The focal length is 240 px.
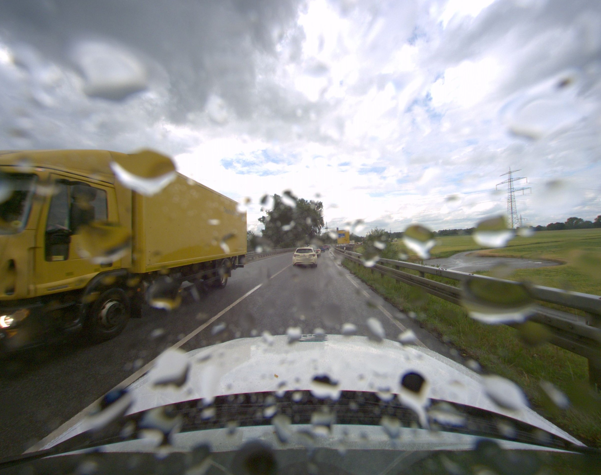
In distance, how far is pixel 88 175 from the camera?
4493 millimetres

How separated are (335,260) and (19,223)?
20306mm

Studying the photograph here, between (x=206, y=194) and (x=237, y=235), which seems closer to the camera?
(x=206, y=194)

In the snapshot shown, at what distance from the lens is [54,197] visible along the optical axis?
4.26 meters

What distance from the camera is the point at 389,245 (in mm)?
20171

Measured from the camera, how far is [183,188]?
6052 millimetres

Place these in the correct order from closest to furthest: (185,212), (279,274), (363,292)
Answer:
(185,212) → (363,292) → (279,274)

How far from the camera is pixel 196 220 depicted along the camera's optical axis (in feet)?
22.1

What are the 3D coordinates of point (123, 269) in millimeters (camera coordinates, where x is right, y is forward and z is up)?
(-3191, 4445, -570)

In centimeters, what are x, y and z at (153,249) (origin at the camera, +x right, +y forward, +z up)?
(-314, 524, -26)

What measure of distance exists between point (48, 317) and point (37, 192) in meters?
2.09

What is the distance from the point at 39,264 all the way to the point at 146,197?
1.99 m

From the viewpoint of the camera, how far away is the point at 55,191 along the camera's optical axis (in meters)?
4.20

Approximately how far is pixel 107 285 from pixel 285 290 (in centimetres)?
506

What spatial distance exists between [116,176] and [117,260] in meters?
1.58

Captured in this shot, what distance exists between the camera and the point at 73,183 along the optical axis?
422 centimetres

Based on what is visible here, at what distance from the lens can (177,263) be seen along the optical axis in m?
5.73

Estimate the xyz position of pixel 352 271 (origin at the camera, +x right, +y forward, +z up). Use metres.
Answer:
(2.96, 13.60, -1.91)

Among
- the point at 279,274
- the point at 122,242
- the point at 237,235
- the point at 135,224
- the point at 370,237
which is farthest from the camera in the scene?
the point at 370,237

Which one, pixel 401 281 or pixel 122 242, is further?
pixel 401 281

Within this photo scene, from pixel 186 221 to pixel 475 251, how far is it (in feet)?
247

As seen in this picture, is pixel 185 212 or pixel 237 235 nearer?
pixel 185 212

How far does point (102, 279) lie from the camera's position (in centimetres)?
401
